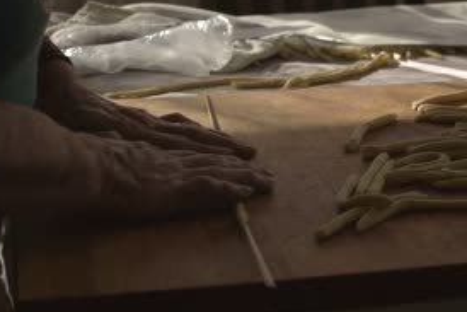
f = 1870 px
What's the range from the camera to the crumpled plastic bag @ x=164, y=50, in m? Approx. 2.36 meters.
